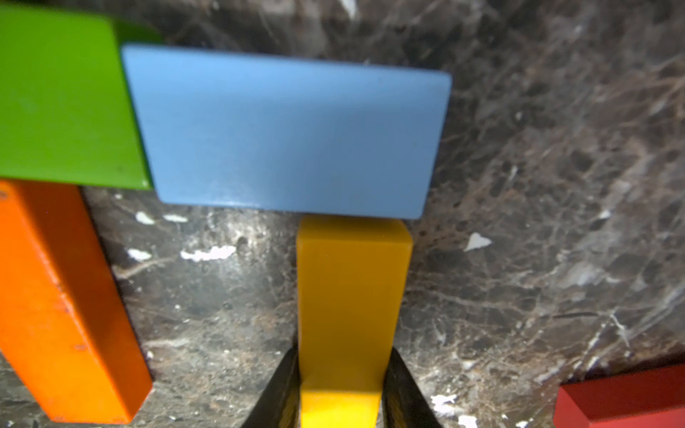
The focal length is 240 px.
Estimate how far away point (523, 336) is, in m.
0.096
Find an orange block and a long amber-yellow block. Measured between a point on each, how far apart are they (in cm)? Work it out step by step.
Orange block: at (62, 303), depth ≈ 6.6 cm
Long amber-yellow block: at (350, 296), depth ≈ 6.7 cm
Difference across the image ≈ 7.9 cm
Depth difference = 6.7 - 6.6 = 0.1 cm
Total distance = sqrt(difference across the image^2 + depth difference^2) = sqrt(7.9^2 + 0.1^2) = 7.9 cm
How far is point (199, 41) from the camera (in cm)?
5.5
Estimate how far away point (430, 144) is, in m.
0.050
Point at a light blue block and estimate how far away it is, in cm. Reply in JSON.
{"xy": [288, 133], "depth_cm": 4.9}
